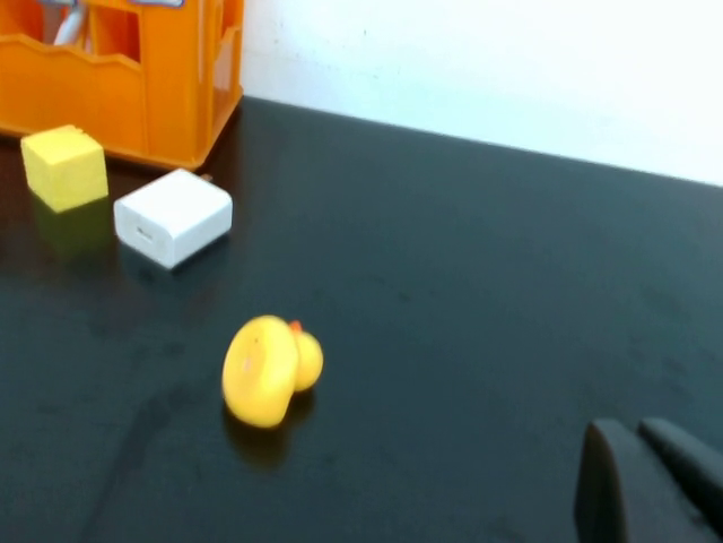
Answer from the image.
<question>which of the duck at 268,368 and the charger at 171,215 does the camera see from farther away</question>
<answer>charger</answer>
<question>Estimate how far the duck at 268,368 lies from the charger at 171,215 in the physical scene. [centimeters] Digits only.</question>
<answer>13.7</answer>
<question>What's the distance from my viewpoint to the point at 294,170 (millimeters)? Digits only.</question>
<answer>526</answer>
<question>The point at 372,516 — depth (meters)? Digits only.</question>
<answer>0.319</answer>
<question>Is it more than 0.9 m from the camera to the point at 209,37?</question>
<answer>no</answer>
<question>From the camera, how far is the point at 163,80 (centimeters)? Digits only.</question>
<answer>45.0</answer>
